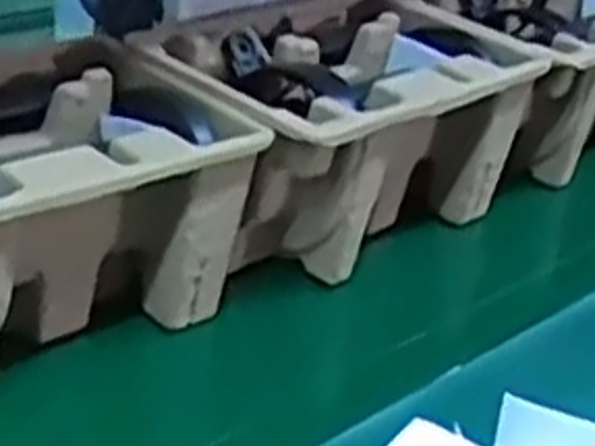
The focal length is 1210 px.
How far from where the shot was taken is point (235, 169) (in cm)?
58.2

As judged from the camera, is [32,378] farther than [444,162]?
No

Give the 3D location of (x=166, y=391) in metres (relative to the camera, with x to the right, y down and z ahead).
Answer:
(-0.067, 0.086, 0.620)

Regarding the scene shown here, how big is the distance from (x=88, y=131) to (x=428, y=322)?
0.781 feet

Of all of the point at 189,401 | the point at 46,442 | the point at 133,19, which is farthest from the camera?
the point at 133,19

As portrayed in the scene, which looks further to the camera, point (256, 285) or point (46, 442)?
point (256, 285)

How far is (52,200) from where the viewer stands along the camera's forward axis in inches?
19.34

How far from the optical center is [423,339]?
0.708 m

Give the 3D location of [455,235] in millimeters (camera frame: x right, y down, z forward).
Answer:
(97, 8, 756)

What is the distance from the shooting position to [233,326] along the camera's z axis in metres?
0.646

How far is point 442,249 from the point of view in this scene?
2.444 feet

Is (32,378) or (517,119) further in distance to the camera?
(517,119)

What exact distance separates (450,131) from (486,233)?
88mm

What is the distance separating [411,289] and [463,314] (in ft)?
0.158

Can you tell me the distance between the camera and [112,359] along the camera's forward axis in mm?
606

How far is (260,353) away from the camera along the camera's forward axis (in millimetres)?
651

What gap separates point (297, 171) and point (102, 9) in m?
0.207

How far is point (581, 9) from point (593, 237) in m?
0.173

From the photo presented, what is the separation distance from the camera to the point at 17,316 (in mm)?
577

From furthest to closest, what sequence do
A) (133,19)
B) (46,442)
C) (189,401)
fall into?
1. (133,19)
2. (189,401)
3. (46,442)

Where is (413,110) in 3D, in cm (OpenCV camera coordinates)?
(6.0, -5.8, 63.3)

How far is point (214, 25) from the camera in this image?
0.698 meters

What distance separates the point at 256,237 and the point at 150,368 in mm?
93
